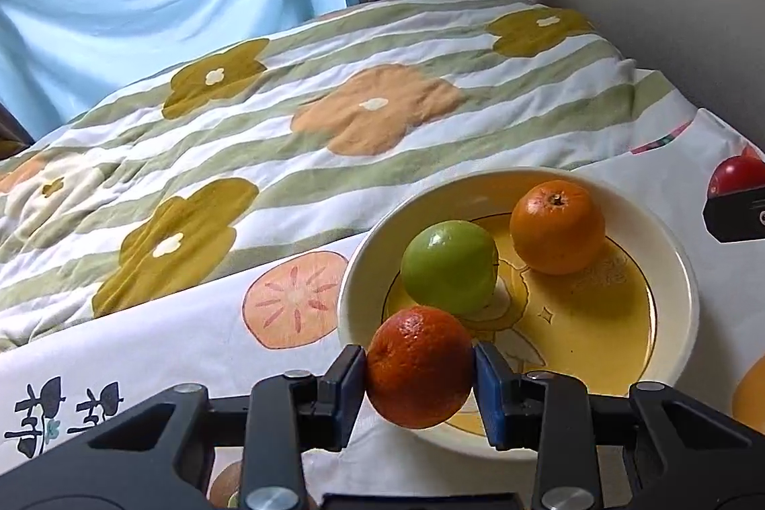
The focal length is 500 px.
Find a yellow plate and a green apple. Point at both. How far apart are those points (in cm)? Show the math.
Yellow plate: at (675, 261), depth ≈ 26.4 cm
Green apple: at (450, 267), depth ≈ 26.9 cm
Difference in the image plane ≈ 13.2 cm
Depth difference = 26.9 - 26.4 = 0.5 cm
Straight-line distance = sqrt(difference in the image plane^2 + depth difference^2) = sqrt(13.2^2 + 0.5^2) = 13.2 cm
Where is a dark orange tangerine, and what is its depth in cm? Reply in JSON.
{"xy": [421, 368], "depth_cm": 13.7}
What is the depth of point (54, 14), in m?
1.114
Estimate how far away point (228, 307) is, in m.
0.337
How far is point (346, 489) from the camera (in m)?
0.236
